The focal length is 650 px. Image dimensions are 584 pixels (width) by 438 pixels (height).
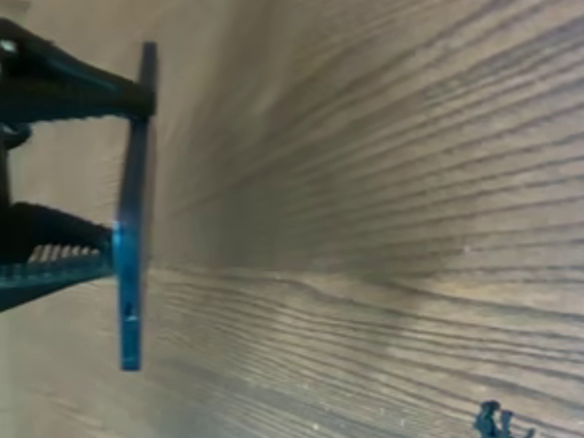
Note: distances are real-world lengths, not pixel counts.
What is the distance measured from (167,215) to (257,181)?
0.132 metres

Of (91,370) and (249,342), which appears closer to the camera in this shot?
(249,342)

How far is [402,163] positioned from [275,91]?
11.4 cm

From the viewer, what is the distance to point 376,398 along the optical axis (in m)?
0.333

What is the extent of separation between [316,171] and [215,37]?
6.03 inches

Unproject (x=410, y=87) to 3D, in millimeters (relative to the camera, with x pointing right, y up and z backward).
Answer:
(53, 61, -320)

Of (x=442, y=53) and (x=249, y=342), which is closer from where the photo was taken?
(x=442, y=53)

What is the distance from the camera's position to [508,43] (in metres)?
0.280

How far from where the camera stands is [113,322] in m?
0.613

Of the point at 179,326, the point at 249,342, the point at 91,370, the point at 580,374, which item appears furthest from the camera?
the point at 91,370

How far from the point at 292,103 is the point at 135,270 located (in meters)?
0.199

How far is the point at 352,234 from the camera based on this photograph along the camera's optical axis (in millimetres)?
350

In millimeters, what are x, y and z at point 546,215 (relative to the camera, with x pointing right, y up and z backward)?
(92, 1, -266)

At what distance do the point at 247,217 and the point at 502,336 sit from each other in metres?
0.190

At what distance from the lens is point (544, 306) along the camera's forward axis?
0.266m

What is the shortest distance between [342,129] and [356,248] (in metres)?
0.063

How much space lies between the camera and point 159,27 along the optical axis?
1.770ft

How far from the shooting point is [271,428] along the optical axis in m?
0.401

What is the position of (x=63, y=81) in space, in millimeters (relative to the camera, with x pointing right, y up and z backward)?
(-91, 55, -248)

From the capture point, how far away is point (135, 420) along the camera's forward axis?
56.9cm

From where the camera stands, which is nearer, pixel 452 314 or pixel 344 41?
pixel 452 314

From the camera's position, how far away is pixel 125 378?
58.8cm

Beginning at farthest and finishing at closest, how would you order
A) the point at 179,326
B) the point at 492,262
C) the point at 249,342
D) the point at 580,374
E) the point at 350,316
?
the point at 179,326, the point at 249,342, the point at 350,316, the point at 492,262, the point at 580,374
